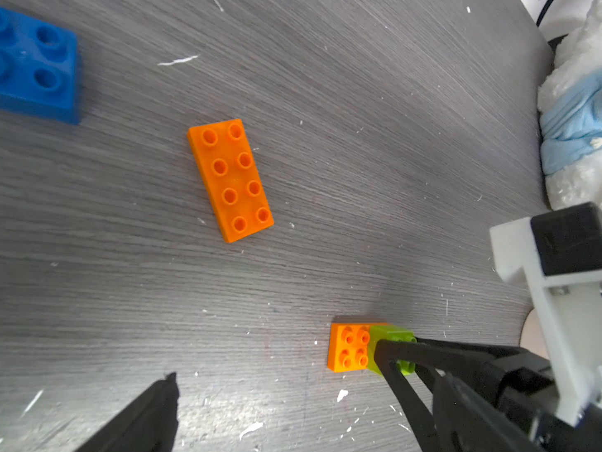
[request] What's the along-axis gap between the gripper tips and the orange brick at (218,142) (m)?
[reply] About 0.103m.
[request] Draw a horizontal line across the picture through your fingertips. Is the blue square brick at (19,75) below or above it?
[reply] In the picture, the blue square brick at (19,75) is above the fingertips.
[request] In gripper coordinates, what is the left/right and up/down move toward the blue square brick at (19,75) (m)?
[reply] Go 0.111m to the left and 0.093m up.
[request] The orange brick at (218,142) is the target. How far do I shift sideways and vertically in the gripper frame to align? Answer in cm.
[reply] The gripper should go 4.7cm to the left and 6.3cm up.
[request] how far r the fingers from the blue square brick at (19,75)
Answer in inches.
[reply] I estimate 6.2in.
